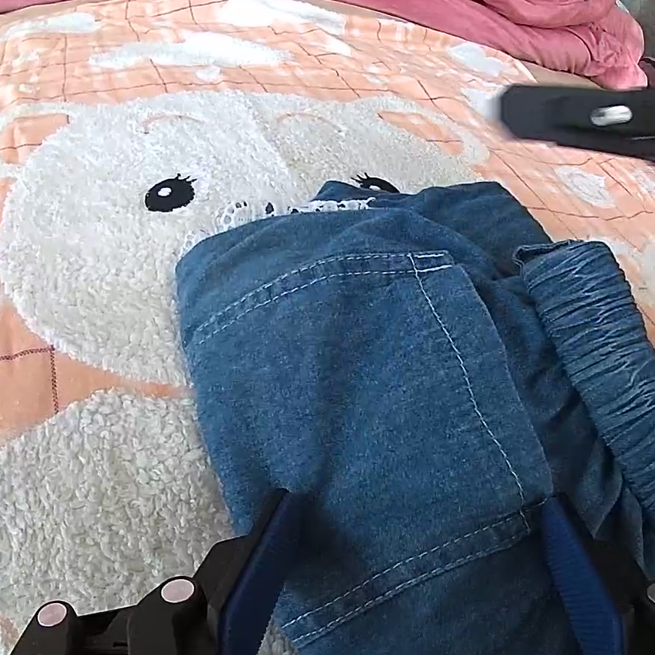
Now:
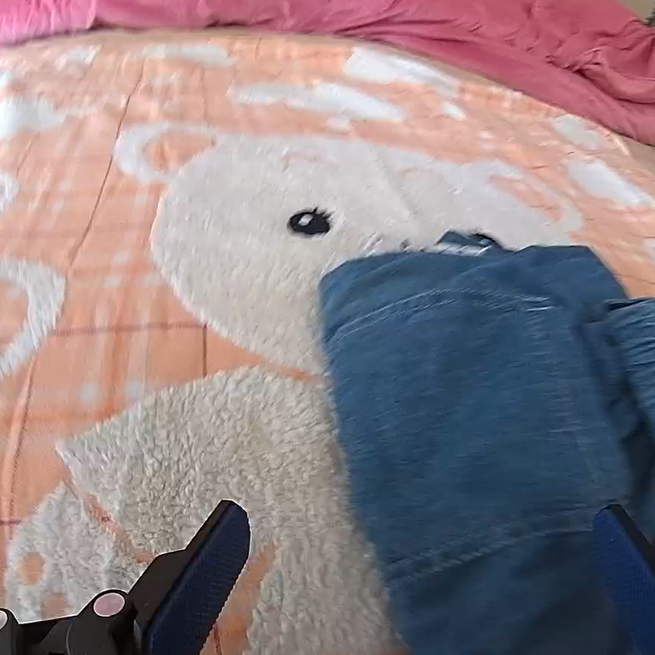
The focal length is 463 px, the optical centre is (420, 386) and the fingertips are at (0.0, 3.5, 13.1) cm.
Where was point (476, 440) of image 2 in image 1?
[368, 460]
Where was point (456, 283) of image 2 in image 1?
[331, 251]
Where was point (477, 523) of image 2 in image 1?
[379, 561]
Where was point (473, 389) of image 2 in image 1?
[359, 392]
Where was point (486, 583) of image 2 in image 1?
[400, 632]
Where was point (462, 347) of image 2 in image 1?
[343, 339]
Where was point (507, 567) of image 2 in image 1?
[420, 611]
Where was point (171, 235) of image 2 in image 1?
[15, 240]
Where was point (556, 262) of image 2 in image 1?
[459, 205]
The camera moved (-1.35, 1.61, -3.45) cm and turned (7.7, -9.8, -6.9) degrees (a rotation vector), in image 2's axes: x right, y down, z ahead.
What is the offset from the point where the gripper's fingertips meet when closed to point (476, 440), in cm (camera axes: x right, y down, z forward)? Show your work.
Match in image 1: (368, 460)
Lens distortion: small
Without the rotation = (368, 460) rotated by (-7.7, 9.8, 6.9) degrees = (434, 523)
Disparity in y = 523 − 440 = 83 px
Pixels from centre = 523 − 386 = 137 px
Depth = (focal length × move down − pixels from centre × move ahead) ÷ disparity = (463 × 1.61 − 137 × (-3.45)) ÷ 83 = (745.43 − (-472.65)) ÷ 83 = 1218.08 ÷ 83 = 14.7 cm
Right of the camera = (x − centre x) × depth ÷ focal length = (476 − 420) × 14.7 ÷ 463 = 1.8 cm
Down from the camera = (y − centre y) × depth ÷ focal length = (440 − 386) × 14.7 ÷ 463 = 1.7 cm
Offset = (right, down, depth) − fingertips = (1.8, 1.7, 14.7) − (0.0, 3.5, 13.1) = (1.8, -1.8, 1.6) cm
Would closing now pinch that exact spot? no
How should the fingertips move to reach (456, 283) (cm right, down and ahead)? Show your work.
Match in image 1: (331, 251)
Lens distortion: too large to triangulate
Depth ≈ 18.1 cm
Right of the camera = (x − centre x) × depth ÷ focal length = (456 − 420) × 18.1 ÷ 463 = 1.4 cm
Down from the camera = (y − centre y) × depth ÷ focal length = (283 − 386) × 18.1 ÷ 463 = -4.0 cm
Offset = (right, down, depth) − fingertips = (1.4, -4.0, 18.1) − (0.0, 3.5, 13.1) = (1.4, -7.5, 5.0) cm
Would closing now pinch that exact spot? no
